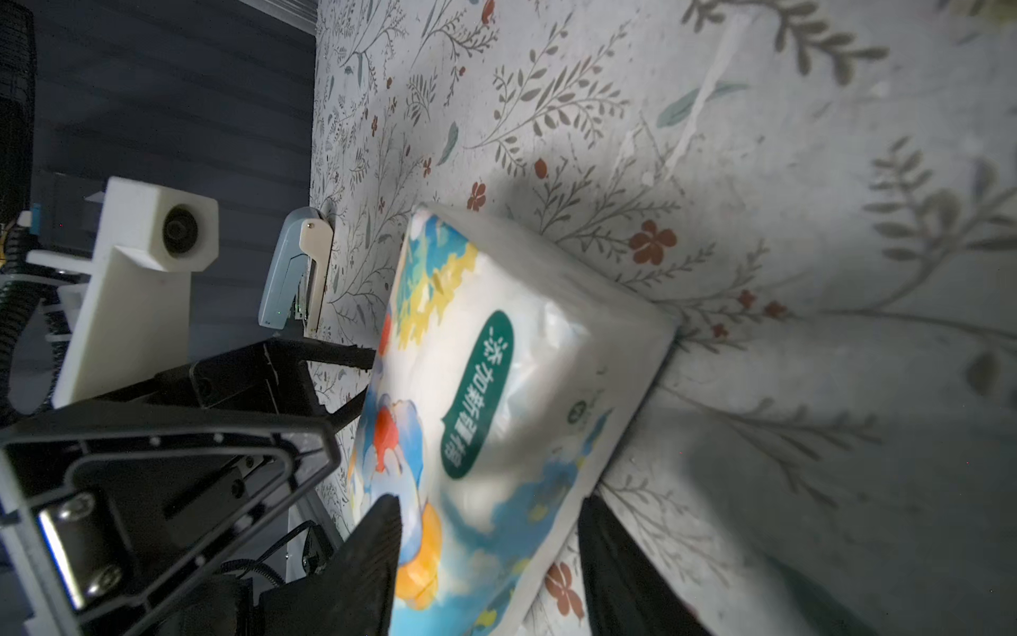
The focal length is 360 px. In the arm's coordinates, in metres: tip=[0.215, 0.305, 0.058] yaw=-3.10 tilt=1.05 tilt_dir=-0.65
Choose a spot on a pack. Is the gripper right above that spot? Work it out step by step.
Pack: at (495, 386)
Where the gripper would land: (495, 515)
Offset right in the image ≈ 0.013 m
Offset up in the image ≈ 0.032 m
Image right, in the arm's axes = (cos(yaw), sin(yaw)) = (cos(-3.10), sin(-3.10)) = (-0.999, -0.042)
Image up, in the arm's axes = (-sin(yaw), cos(yaw)) = (0.042, -0.999)
Move = offset right × image right + offset up × image up = 0.013 × (-0.999, -0.042) + 0.032 × (0.042, -0.999) = (-0.012, -0.033) m
Goal = tip + move = (0.215, 0.305) + (-0.012, -0.033) = (0.203, 0.272) m
Distance to move = √((-0.012)² + (-0.033)²) = 0.035 m
Lined up (within 0.02 m)? 0.035 ≥ 0.02, so no
